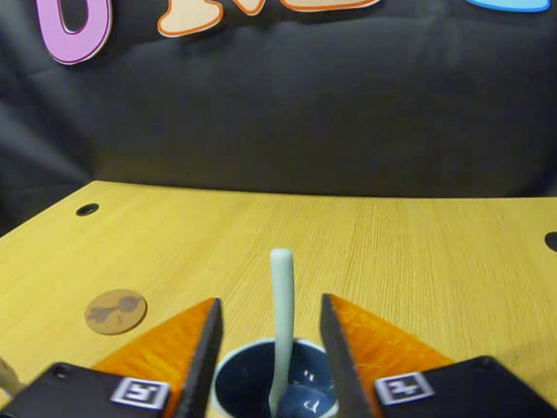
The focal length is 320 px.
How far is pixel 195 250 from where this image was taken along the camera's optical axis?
43.0 cm

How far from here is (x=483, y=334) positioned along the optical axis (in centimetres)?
23.4

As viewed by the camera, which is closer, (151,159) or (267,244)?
(267,244)

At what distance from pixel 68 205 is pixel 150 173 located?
21.5 cm

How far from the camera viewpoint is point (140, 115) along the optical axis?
58.0cm

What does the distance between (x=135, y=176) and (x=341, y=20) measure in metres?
0.58

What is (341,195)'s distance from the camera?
556mm

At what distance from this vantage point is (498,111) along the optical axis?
1.308ft

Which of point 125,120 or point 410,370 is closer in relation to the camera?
point 410,370

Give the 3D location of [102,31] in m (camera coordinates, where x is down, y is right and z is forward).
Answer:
(-0.411, -0.378, 0.471)

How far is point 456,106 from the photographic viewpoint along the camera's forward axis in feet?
1.37

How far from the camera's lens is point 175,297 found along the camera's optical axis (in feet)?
1.12

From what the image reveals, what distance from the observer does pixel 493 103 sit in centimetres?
39.3

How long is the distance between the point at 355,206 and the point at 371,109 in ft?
0.59

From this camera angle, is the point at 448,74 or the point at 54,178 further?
the point at 54,178

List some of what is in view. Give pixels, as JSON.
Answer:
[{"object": "dark blue-lined cup", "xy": [272, 394]}, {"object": "pale green toothbrush", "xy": [281, 328]}]

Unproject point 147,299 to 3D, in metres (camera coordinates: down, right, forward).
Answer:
(0.129, -0.157, 0.339)

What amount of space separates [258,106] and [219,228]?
244 millimetres
